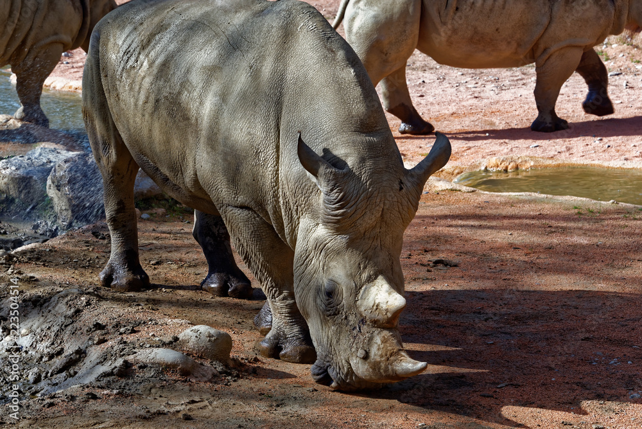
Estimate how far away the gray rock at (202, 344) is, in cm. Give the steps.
Edges: (178, 335), (229, 354)
True span ≈ 30.7 cm
Apparent span = √((229 − 178)² + (354 − 335)²) = 54 px
Focal length ≈ 1470 px
Depth = focal length × true span ÷ apparent span = 1470 × 30.7 ÷ 54 = 835.7 cm
